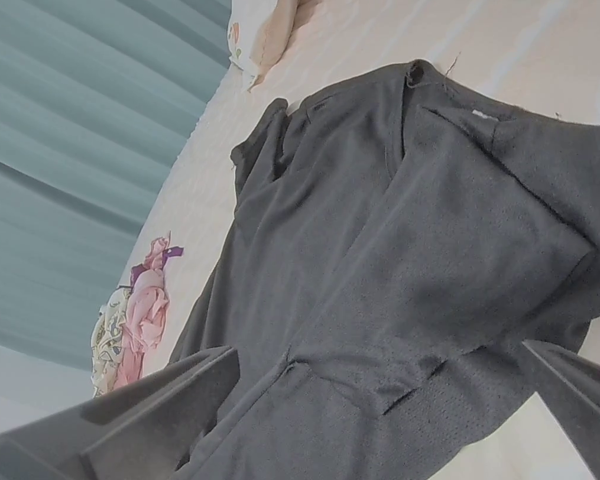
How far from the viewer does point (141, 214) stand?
68.62 inches

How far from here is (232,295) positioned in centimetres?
31.8

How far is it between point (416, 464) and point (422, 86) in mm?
223

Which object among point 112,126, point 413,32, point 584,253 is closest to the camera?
point 584,253

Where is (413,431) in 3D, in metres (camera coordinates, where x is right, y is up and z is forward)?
(0.045, -0.086, 0.119)

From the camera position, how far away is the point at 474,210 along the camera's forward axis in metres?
0.120

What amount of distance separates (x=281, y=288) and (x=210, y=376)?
160mm

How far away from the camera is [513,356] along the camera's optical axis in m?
0.091

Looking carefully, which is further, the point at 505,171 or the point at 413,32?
the point at 413,32

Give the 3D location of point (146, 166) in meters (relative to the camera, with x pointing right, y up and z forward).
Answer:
(-0.841, 0.370, 1.586)

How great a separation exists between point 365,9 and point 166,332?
1.920 feet

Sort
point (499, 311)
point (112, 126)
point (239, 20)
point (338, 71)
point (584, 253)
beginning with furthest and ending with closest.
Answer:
point (112, 126), point (239, 20), point (338, 71), point (499, 311), point (584, 253)

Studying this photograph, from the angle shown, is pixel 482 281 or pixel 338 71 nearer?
pixel 482 281

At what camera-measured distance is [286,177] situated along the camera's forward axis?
0.274m

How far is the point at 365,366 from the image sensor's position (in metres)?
0.141

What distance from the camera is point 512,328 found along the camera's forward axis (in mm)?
93

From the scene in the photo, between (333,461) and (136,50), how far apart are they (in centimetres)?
166.4

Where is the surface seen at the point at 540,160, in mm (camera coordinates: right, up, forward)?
(98, 31, 98)

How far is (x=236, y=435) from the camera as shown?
237 mm

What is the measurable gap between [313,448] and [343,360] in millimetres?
66

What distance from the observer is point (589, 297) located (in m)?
0.074

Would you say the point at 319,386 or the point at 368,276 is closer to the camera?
the point at 368,276

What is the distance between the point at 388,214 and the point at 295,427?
0.145m
